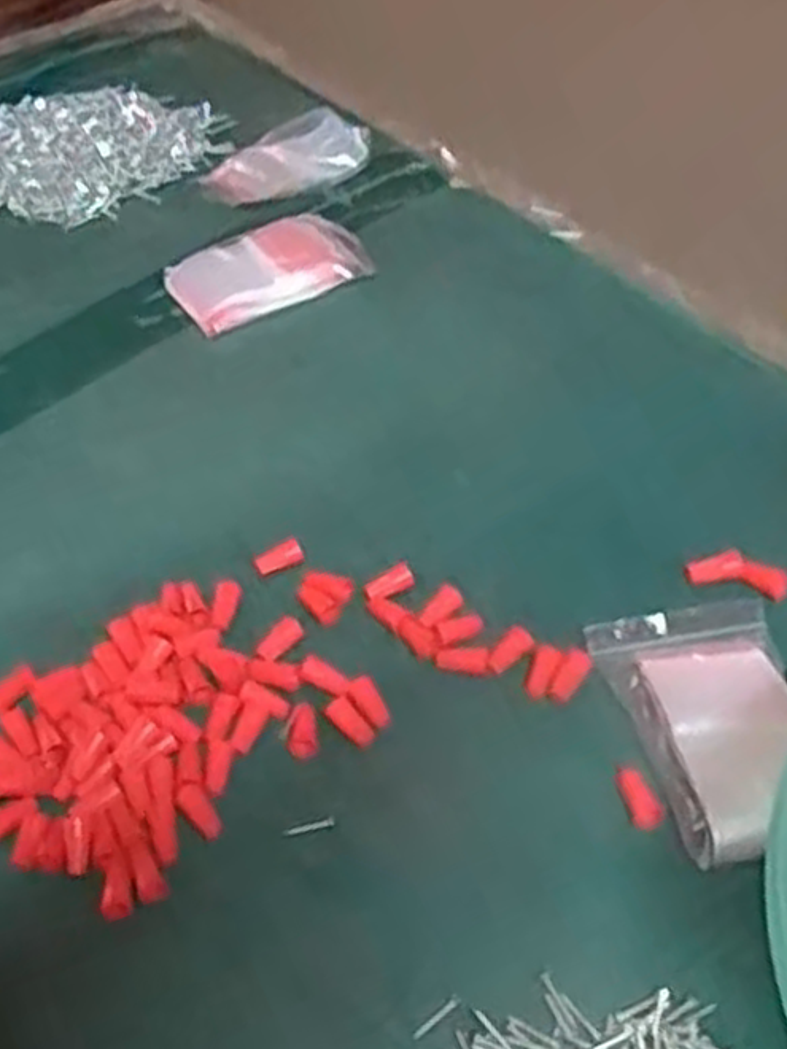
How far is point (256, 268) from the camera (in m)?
0.646
